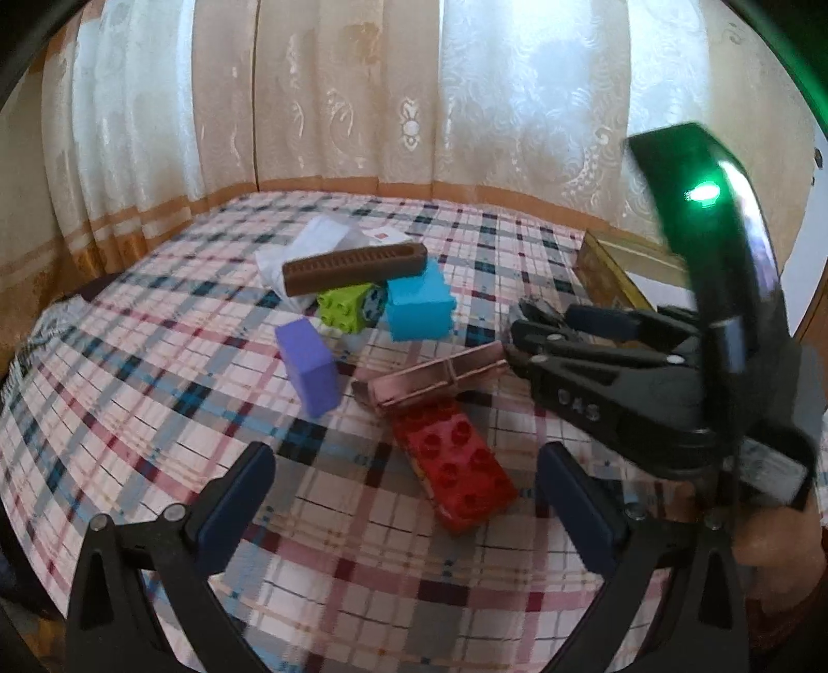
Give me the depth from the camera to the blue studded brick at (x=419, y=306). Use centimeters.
approx. 19.7 cm
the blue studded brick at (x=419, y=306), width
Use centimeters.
approx. 4.6 cm
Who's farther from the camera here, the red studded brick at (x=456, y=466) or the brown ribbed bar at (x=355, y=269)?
the brown ribbed bar
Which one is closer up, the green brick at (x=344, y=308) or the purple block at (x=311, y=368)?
the purple block
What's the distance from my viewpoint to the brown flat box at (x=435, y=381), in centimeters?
approx. 14.3 cm
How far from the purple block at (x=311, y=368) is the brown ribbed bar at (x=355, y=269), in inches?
approx. 3.2 in
